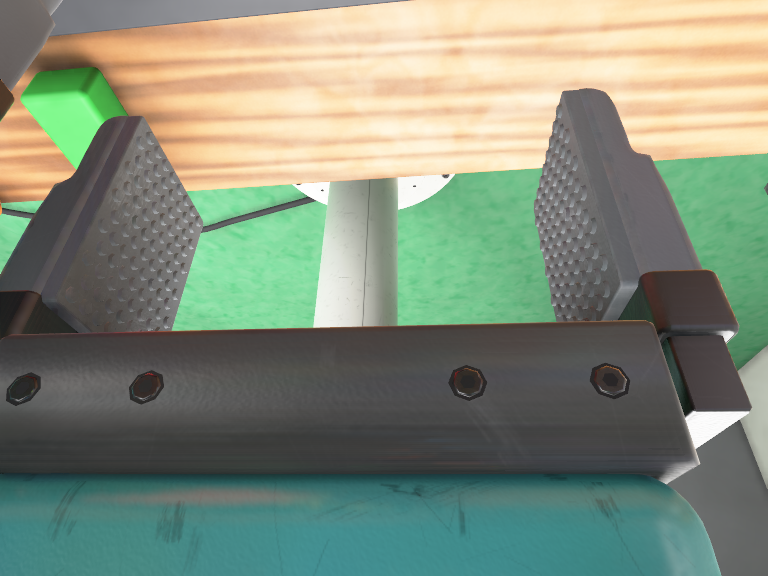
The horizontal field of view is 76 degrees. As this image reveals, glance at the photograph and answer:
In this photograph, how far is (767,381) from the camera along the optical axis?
7.554 ft

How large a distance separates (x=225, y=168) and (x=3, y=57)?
13.45 inches

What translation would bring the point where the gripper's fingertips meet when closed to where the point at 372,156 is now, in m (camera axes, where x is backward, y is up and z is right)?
(-0.297, 0.081, -0.003)

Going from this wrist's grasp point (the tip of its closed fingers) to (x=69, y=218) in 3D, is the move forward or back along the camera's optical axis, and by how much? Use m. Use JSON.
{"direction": "back", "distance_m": 0.031}

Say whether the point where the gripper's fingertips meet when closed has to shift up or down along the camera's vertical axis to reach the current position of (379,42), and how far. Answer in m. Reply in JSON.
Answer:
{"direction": "up", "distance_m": 0.138}

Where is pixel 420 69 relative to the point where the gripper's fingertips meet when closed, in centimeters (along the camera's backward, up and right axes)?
(-22.9, 12.6, 3.3)

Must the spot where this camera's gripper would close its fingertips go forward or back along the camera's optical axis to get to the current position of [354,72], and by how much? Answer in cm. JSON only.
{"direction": "forward", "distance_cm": 23.2}

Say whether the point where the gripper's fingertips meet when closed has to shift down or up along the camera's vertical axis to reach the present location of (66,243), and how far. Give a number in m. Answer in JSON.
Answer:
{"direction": "down", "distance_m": 0.023}

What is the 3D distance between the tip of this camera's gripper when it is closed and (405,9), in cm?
24.7

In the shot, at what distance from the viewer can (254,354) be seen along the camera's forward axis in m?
0.069

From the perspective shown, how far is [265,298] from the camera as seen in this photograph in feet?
6.704

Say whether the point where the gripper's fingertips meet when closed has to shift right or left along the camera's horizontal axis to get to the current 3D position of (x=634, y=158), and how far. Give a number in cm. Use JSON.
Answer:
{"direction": "right", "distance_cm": 5.5}

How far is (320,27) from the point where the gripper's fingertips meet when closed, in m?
0.253

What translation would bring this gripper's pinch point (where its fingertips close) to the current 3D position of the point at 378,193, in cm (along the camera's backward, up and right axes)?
(-98.0, 18.0, -0.5)

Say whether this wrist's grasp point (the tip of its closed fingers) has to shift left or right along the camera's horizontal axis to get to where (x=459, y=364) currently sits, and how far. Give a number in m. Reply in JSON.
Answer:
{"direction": "right", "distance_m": 0.017}

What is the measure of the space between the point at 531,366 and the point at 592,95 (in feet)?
0.228

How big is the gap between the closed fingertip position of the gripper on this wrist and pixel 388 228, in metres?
0.951

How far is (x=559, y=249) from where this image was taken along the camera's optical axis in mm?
114

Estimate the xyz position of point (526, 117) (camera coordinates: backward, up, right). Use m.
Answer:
(-0.389, 0.134, 0.112)

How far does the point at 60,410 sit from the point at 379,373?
0.043 meters
